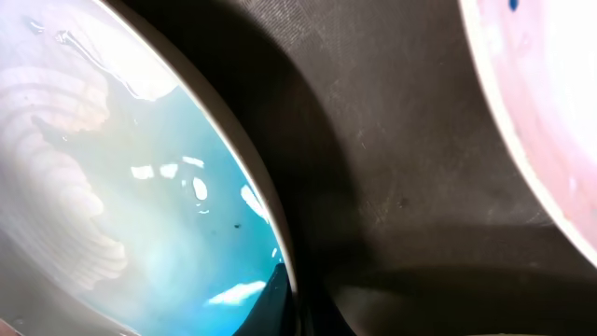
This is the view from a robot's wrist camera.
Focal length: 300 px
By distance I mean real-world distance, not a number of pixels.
Q: What's the distance between the spot at (50, 176) and the spot at (368, 279)? Roughly is fine.
A: 0.13 m.
Q: What's the distance between the spot at (299, 299) and the spot at (27, 67)? Roughly is fine.
A: 0.11 m.
Q: What's the distance between the spot at (255, 311) and the spot at (249, 119)? Roughly is fine.
A: 0.05 m.
Q: Let me know the depth of the spot at (27, 67). Roughly is fine.
A: 0.10 m.
Q: What's the depth of the spot at (406, 41) in this frame? Roughly is fine.
A: 0.06 m.
